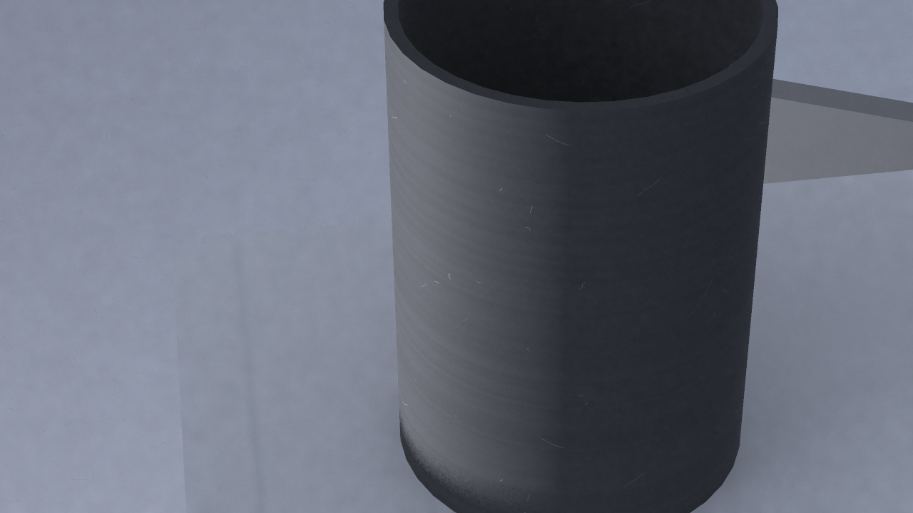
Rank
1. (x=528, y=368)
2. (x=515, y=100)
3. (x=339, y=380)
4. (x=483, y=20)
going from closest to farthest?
(x=515, y=100) → (x=528, y=368) → (x=483, y=20) → (x=339, y=380)

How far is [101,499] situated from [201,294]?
171.4cm

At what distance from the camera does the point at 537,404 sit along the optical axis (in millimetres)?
429

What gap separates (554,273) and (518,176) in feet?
0.077

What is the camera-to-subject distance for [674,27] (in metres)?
0.453

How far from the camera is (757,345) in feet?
1.662

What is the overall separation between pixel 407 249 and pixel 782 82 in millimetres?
787

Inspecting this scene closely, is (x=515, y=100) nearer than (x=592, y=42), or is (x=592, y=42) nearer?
(x=515, y=100)

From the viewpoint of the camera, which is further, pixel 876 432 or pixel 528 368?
pixel 876 432

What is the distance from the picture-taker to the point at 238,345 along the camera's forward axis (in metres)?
0.509

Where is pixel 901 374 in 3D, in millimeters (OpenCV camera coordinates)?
(107, 28, 497)

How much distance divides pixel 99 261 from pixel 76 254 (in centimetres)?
3.5

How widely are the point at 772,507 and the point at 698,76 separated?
0.098 meters

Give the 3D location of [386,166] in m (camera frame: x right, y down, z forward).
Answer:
(-0.092, -0.118, 2.696)

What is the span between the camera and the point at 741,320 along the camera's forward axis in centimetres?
44.2

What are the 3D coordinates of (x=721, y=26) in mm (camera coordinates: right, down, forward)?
(57, -49, 442)

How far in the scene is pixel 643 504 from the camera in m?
0.449

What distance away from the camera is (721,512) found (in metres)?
0.459

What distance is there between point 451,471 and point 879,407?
107 millimetres

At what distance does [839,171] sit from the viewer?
118.7 cm

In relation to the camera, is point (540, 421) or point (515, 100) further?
point (540, 421)

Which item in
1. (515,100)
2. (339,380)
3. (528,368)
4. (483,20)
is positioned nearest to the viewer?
(515,100)

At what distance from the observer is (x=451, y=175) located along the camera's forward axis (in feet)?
1.331
